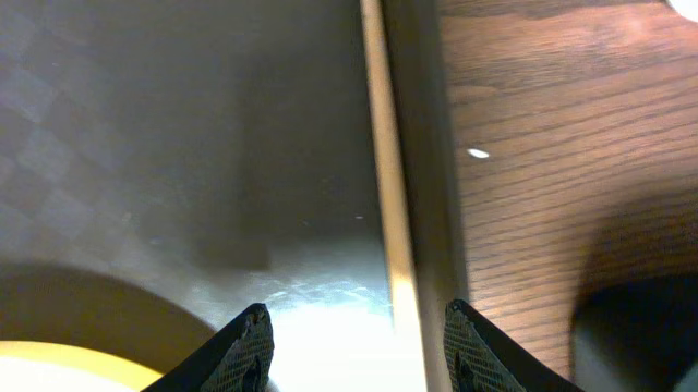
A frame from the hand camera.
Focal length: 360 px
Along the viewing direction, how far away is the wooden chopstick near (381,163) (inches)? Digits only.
4.3
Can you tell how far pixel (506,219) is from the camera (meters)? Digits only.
0.118
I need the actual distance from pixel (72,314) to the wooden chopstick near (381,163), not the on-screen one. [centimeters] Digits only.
11.0
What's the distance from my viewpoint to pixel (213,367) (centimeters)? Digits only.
6.1
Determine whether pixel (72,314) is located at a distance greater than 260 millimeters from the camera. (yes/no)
No.
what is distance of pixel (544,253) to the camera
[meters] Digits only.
0.121
